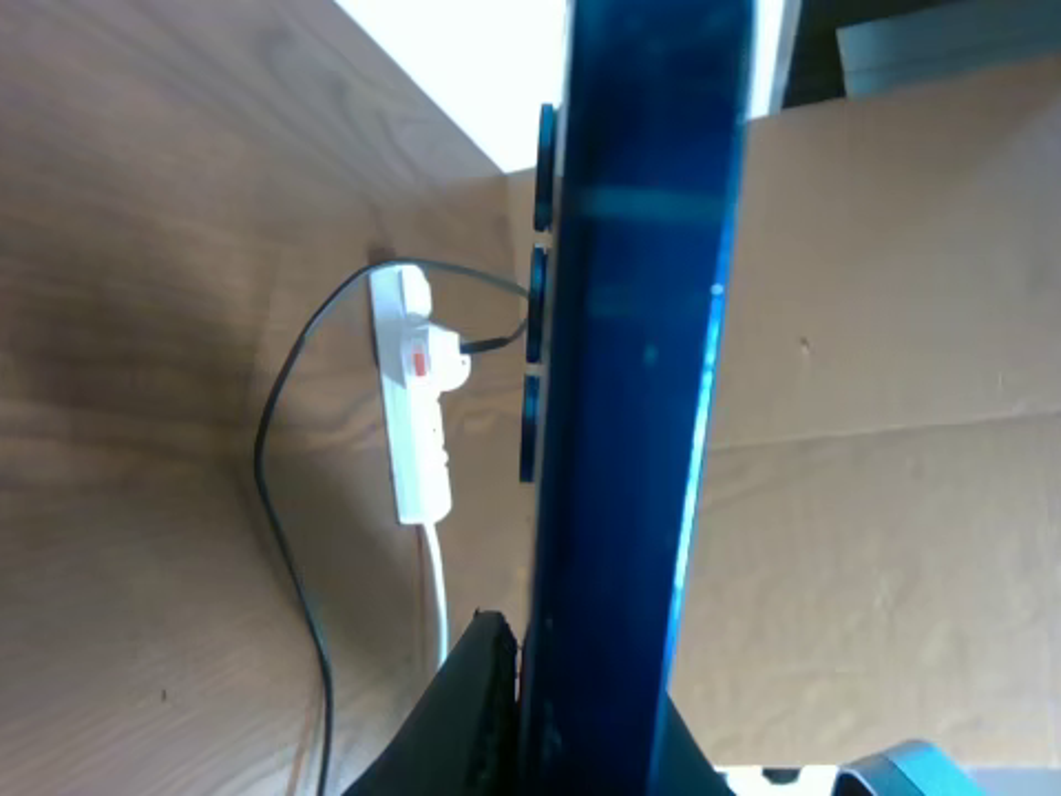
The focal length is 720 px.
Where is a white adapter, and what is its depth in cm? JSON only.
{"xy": [423, 363], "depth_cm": 53.3}
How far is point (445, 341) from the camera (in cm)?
55.0
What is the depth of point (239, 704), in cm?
36.1
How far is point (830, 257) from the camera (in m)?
0.861
